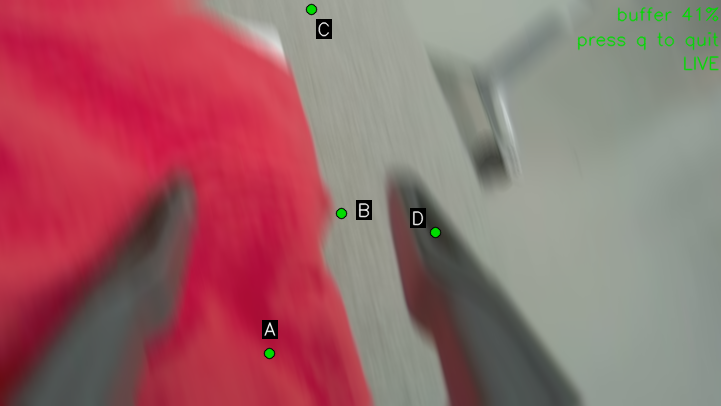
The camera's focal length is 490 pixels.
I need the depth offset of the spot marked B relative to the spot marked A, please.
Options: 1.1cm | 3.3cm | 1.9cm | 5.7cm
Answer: 5.7cm
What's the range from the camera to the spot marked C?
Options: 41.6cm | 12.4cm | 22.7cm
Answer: 22.7cm
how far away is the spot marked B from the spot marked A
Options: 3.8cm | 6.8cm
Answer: 6.8cm
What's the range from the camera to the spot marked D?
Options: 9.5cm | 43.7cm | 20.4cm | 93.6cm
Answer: 9.5cm
